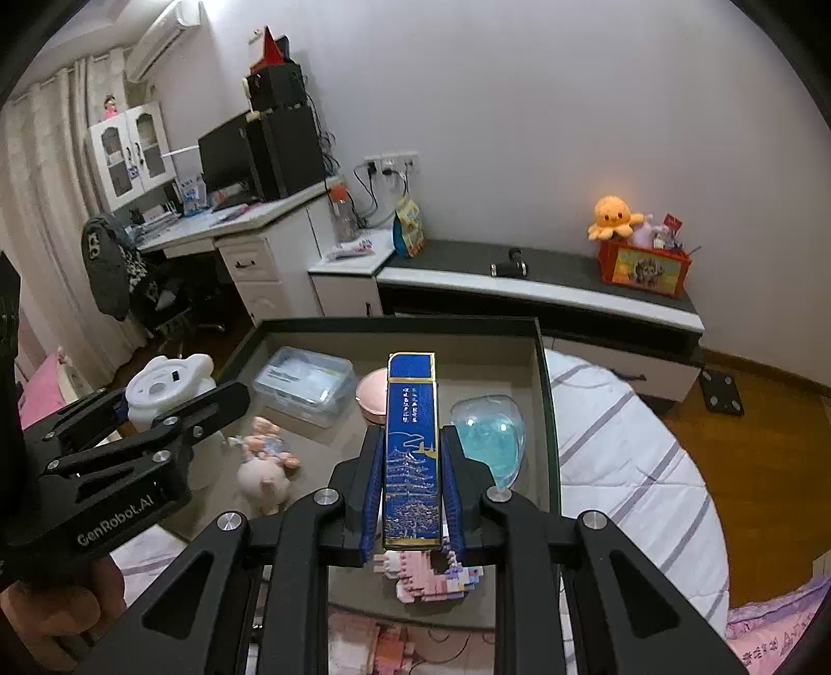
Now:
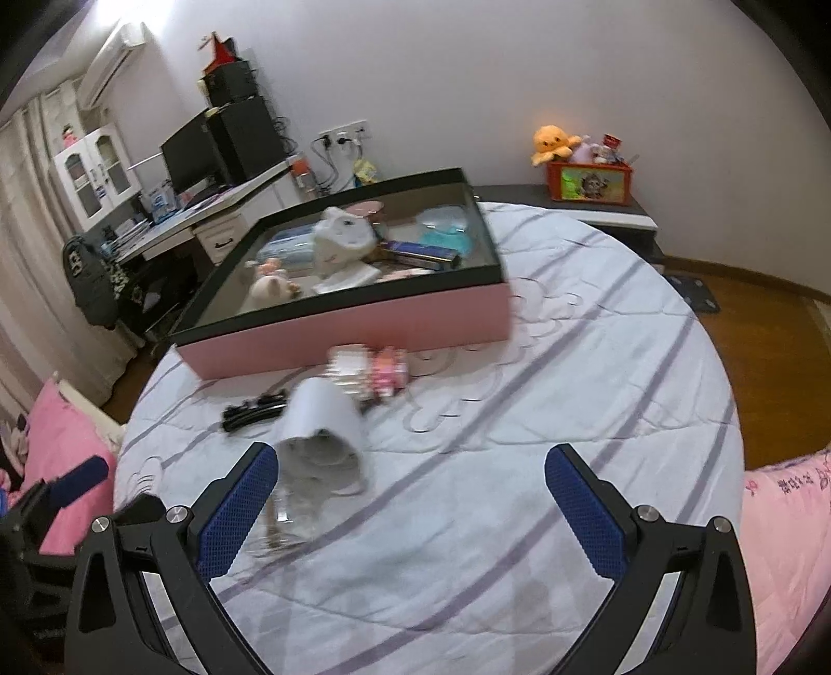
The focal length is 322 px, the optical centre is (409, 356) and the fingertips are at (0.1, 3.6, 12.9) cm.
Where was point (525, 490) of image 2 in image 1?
out of view
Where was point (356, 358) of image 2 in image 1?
[358, 648]
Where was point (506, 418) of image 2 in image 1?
out of view
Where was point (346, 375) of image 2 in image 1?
[346, 666]
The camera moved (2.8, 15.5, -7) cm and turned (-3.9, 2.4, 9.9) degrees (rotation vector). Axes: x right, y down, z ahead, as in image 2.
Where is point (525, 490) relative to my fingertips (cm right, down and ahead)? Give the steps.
Match in image 1: out of view, so can't triangulate
Estimated depth: about 14.0 cm
Right of the camera: about 5.7 cm
Down from the camera: about 6.6 cm
From the fingertips = (right, down, depth) - fingertips = (5.7, 6.6, 14.0) - (0.1, 3.6, 12.9) = (5.6, 3.0, 1.1) cm
Is that point where the fingertips would close? no
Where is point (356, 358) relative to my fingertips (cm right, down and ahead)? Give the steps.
Match in image 1: (358, 648)
Lens distortion: too large to triangulate
Estimated depth: about 20.0 cm
Right of the camera = (x - centre x) * depth / focal length = (356 - 409) * 20.0 / 322 = -3.3 cm
Down from the camera = (y - centre y) * depth / focal length = (358 - 356) * 20.0 / 322 = 0.1 cm
From the fingertips = (right, down, depth) - fingertips = (-3.3, 0.1, 20.0) - (0.1, 3.6, 12.9) = (-3.4, -3.5, 7.1) cm
Is that point where the fingertips would close? no
